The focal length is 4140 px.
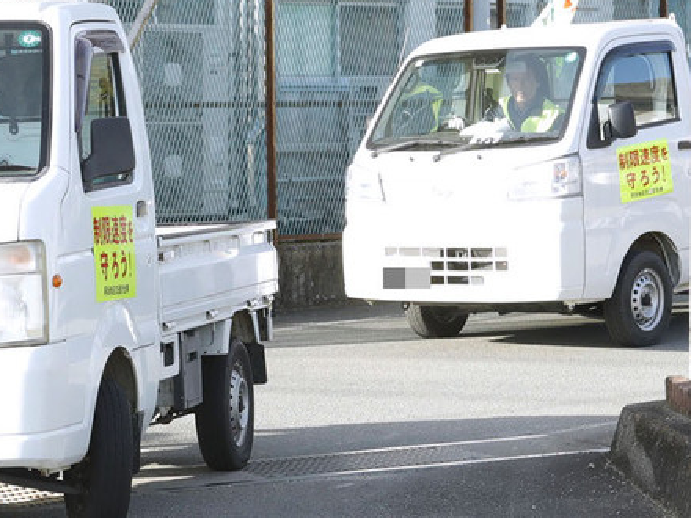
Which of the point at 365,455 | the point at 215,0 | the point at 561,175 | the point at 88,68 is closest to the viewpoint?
the point at 88,68

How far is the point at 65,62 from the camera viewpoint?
50.8 feet

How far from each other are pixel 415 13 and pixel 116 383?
21564 mm

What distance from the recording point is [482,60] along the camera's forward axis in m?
28.4

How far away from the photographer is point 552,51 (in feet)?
91.7

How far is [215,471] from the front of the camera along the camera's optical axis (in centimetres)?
1865

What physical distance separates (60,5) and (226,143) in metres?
18.2

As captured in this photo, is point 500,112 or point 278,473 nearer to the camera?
point 278,473

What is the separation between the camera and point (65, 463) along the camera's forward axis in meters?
14.2

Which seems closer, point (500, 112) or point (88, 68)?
point (88, 68)

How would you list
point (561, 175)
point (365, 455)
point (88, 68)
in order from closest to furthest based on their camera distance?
point (88, 68), point (365, 455), point (561, 175)

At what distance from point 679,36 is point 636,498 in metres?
12.4

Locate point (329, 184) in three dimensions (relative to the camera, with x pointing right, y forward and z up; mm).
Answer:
(-141, 35444, 639)

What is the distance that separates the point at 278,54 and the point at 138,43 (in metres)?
2.54

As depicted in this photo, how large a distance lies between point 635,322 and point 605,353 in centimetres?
59

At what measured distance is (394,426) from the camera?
21.3 metres

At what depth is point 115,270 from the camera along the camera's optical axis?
1542 centimetres

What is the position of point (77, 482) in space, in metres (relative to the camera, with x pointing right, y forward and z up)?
(-0.97, 14.91, -0.81)

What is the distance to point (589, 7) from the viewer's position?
3897cm

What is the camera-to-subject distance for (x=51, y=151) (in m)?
14.9

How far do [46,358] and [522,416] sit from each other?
25.9ft

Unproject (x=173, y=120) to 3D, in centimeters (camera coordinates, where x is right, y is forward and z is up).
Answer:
(-139, 3331, 112)

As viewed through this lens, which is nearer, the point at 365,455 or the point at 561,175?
the point at 365,455
